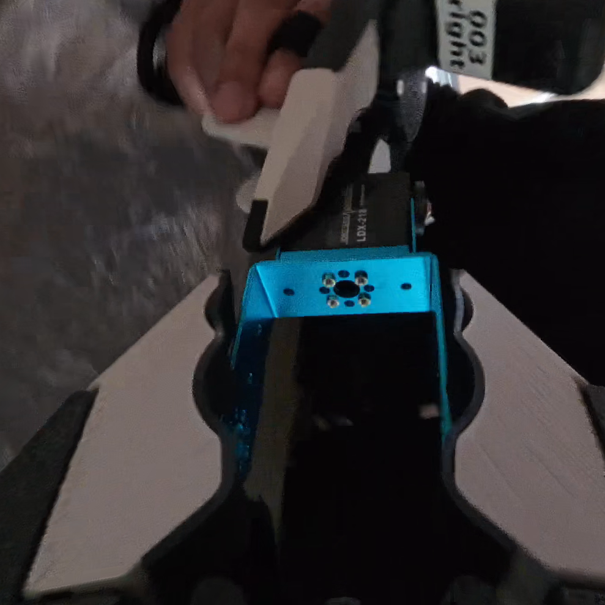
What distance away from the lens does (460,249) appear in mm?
403

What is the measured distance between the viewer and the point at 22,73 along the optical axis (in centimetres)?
26.1

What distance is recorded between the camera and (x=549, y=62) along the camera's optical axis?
0.207 metres

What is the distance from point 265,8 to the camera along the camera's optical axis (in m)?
0.218

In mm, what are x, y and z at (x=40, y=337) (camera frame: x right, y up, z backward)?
(-110, -16, -222)

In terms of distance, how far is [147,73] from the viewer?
0.308 meters

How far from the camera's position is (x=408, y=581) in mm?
301

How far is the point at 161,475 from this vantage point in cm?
7.5

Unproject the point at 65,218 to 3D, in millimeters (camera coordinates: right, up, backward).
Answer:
(-112, 39, -251)

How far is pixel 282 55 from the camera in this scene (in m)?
0.201

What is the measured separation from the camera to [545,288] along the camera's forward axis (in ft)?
1.105
